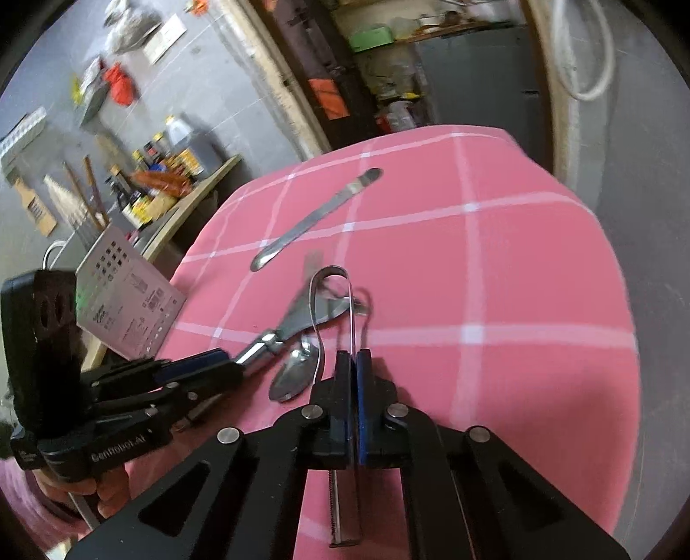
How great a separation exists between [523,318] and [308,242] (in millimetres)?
183

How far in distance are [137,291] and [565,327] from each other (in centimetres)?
35.3

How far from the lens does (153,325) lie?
24.3 centimetres

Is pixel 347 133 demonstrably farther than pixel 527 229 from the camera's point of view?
Yes

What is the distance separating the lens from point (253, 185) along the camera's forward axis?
0.383 meters

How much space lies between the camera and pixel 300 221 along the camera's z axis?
26.1 cm

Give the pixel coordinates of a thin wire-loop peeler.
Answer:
(313, 305)

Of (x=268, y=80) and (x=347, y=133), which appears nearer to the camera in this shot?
(x=268, y=80)

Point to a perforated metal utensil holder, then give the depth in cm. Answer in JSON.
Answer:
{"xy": [128, 296], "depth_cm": 21.5}

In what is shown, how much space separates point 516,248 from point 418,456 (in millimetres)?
127

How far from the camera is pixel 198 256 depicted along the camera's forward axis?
0.338 meters

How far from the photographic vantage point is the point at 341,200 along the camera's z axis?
0.814 ft

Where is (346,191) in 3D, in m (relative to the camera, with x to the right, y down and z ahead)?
(0.002, -0.087, 0.251)

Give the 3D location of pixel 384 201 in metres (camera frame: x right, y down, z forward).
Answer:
(0.033, -0.067, 0.219)

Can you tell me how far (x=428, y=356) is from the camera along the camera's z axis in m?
0.113

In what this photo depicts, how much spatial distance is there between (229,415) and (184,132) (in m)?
0.798

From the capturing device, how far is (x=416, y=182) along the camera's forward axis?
0.700 ft

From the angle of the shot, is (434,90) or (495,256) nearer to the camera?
(495,256)

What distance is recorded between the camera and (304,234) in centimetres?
24.6
